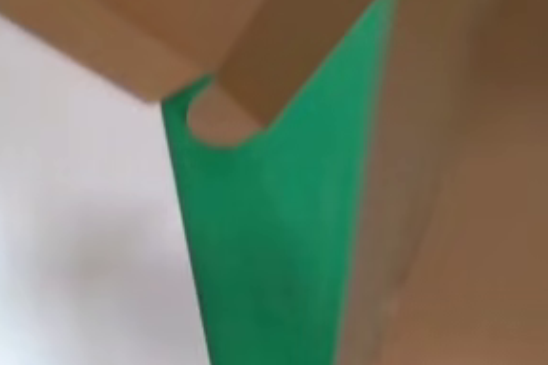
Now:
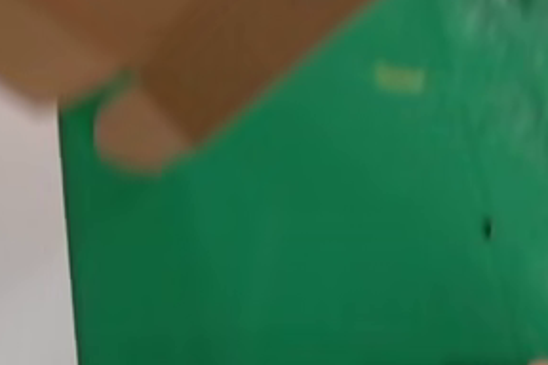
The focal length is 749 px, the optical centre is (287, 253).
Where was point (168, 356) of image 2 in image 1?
[259, 280]
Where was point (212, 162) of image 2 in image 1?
[277, 141]
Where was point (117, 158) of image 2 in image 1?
[205, 136]
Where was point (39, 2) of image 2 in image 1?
[139, 25]
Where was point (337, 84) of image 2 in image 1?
[368, 85]
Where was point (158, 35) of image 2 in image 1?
[231, 38]
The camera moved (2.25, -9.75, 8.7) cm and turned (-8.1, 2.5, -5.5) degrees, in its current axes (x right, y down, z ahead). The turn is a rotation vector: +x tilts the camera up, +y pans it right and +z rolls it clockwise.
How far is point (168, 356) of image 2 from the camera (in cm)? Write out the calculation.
Match in image 1: (259, 280)
Lens distortion: small
With the camera's turn undone = (259, 280) rotated by (8.1, -2.5, 5.5) degrees = (229, 169)
Parallax in y = 169 − 356 = -187 px
Pixels from centre = 169 − 253 = -84 px
Depth = (focal length × move down − pixels from centre × move ahead) ÷ parallax = (749 × (-9.75) − (-84) × 8.7) ÷ (-187) = (-7302.75 − (-730.8)) ÷ (-187) = -6571.95 ÷ (-187) = 35.1 cm
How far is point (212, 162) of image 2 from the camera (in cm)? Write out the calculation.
Match in image 1: (277, 141)
Lens distortion: small
With the camera's turn undone = (277, 141) rotated by (8.1, -2.5, 5.5) degrees = (260, 28)
Parallax in y = 28 − 162 = -134 px
Pixels from centre = 28 − 253 = -225 px
Depth = (focal length × move down − pixels from centre × move ahead) ÷ parallax = (749 × (-9.75) − (-225) × 8.7) ÷ (-134) = (-7302.75 − (-1957.5)) ÷ (-134) = -5345.25 ÷ (-134) = 39.9 cm
